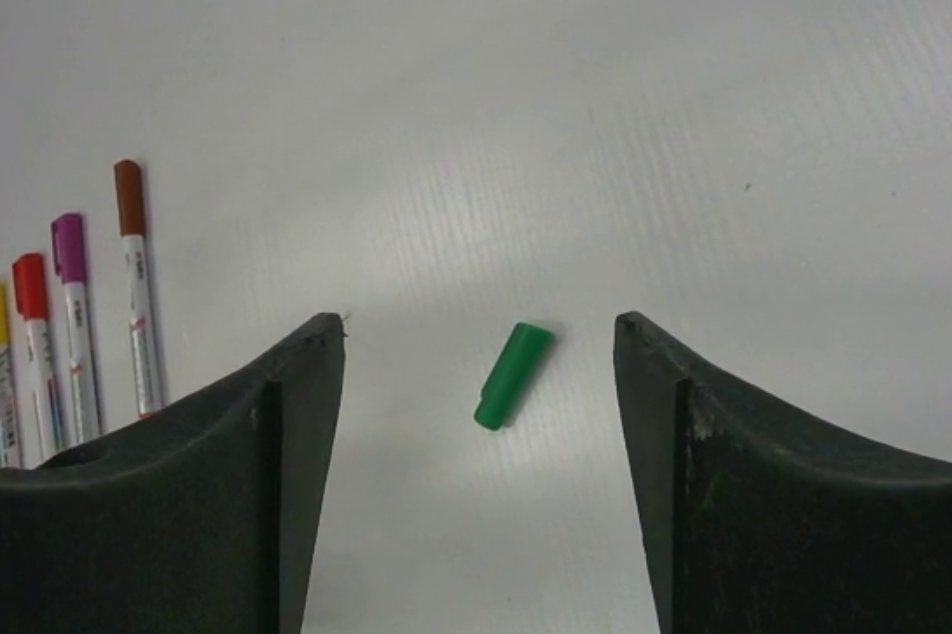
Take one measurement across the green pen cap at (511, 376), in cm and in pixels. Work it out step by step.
Real size ~ 4.1 cm
Edge pixels: (485, 427), (538, 326)
Size in pixels = sqrt((538 - 485)**2 + (427 - 326)**2) = 114 px
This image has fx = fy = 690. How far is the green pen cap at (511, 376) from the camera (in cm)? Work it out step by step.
Distance = focal length * real size / size in pixels = 690 * 4.1 / 114 = 24.8 cm
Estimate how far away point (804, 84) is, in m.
0.214
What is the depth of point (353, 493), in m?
0.278
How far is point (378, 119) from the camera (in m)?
0.294
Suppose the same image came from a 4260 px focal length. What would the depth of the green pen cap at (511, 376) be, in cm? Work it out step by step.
Distance = focal length * real size / size in pixels = 4260 * 4.1 / 114 = 153.2 cm
